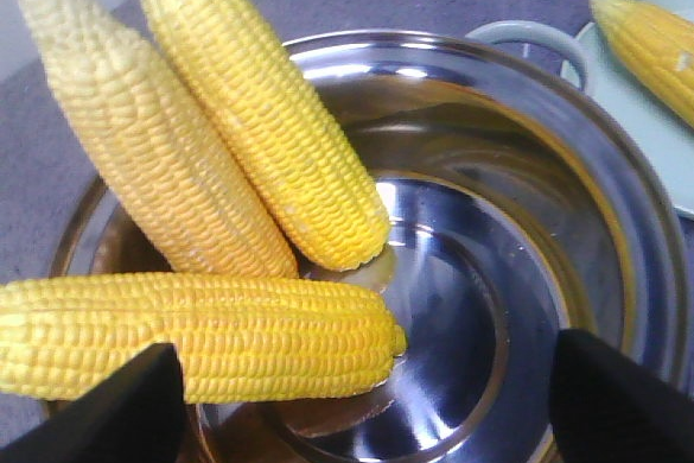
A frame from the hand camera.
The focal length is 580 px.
Input: Ignoring left-right and up-down, how far ahead of the fingers along the gripper's pointing direction is the pot?
Output: I'd say 0.169 metres.
Input: Ignoring left-right and up-down, how far ahead of the fingers along the gripper's pointing direction is the corn @ column 144, row 129?
Output: I'd say 0.108 metres.
Input: Ignoring left-right and up-down, how far ahead of the fingers along the gripper's pointing direction is the cob @ column 252, row 337?
Output: I'd say 0.087 metres.
Input: The gripper needs to line up with the corn @ column 144, row 129; what side-to-side move does that take?
Output: Probably 0.078 metres to the left.
Input: In the picture from the camera on the wrist, what's the up/down difference between the corn @ column 144, row 129 and the gripper's direction line?
Output: Roughly 0.026 metres up.
Input: Relative to the gripper, how far over to the left or right is the pot?
Output: It comes to 0.087 metres to the right.
